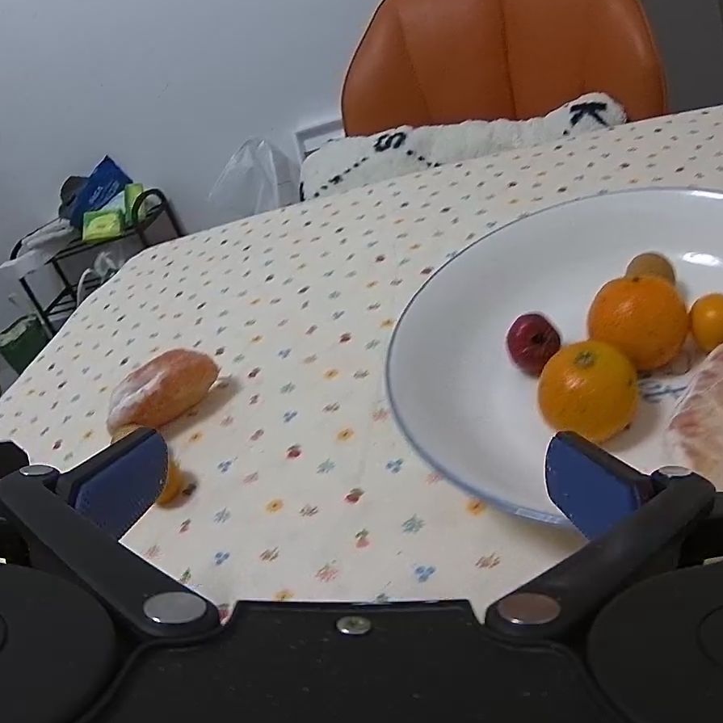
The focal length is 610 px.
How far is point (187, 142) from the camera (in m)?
1.89
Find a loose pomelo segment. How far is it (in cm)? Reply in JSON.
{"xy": [163, 388], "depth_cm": 31.5}
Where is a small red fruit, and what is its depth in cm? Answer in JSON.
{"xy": [532, 339], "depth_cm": 25.0}
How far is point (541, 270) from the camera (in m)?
0.30
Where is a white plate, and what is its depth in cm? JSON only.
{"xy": [442, 307], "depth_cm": 28.4}
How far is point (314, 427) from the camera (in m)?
0.29
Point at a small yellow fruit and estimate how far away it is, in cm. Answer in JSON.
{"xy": [716, 319], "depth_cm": 21.5}
